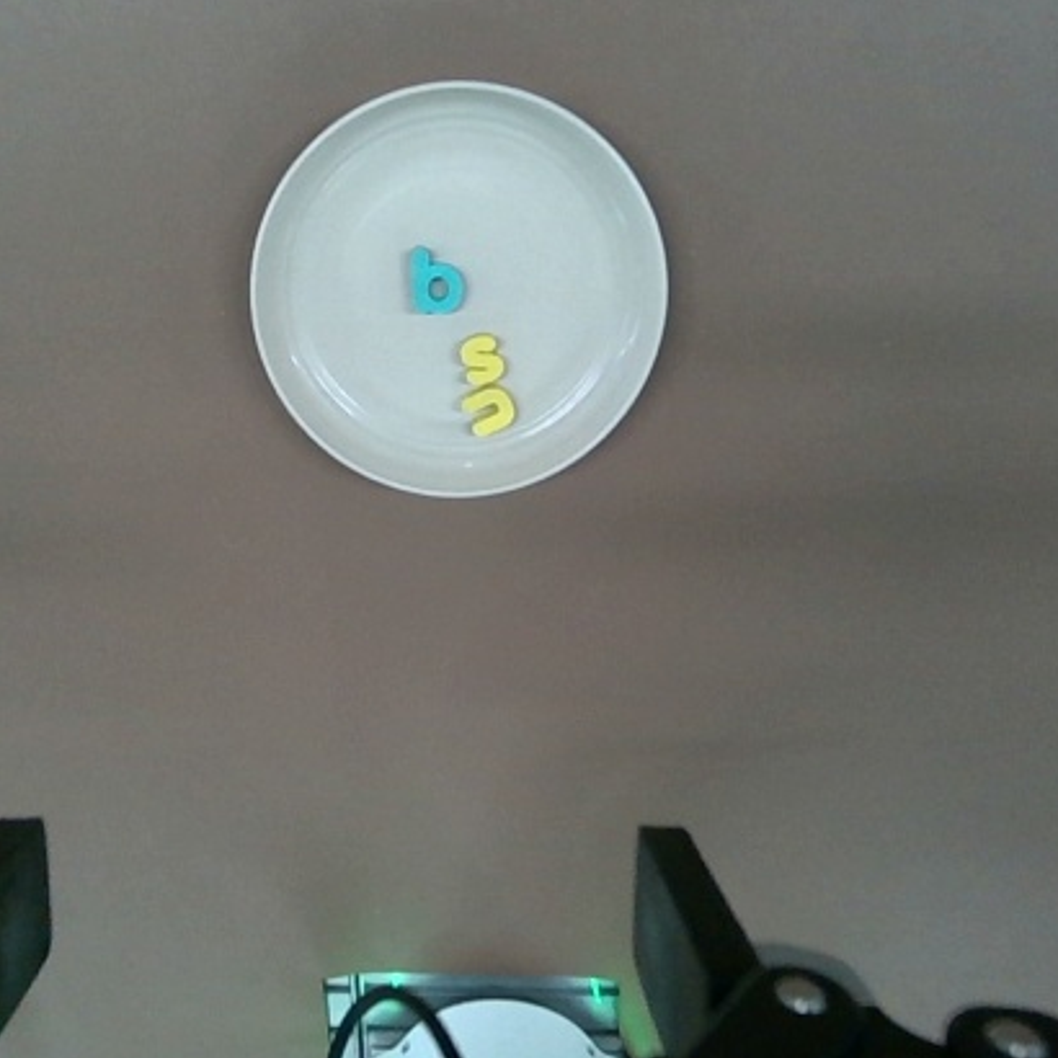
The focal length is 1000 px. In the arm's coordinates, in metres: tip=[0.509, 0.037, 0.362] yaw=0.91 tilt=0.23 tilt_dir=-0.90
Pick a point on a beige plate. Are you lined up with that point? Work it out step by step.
Beige plate: pixel (359, 388)
Where the gripper would land: (426, 358)
Offset right in the image ≈ -0.035 m
Offset up in the image ≈ -0.016 m
Image right, in the arm's axes = (cos(yaw), sin(yaw)) = (cos(0.91), sin(0.91)) = (0.614, 0.790)
Image up, in the arm's axes = (-sin(yaw), cos(yaw)) = (-0.790, 0.614)
Move = offset right × image right + offset up × image up = -0.035 × (0.614, 0.790) + (-0.016) × (-0.790, 0.614) = (-0.009, -0.037) m
Target = tip + move = (0.509, 0.037) + (-0.009, -0.037) = (0.500, 0.000) m
Length of the move = √((-0.009)² + (-0.037)²) = 0.038 m
Lined up (within 0.02 m)? 0.038 ≥ 0.02, so no
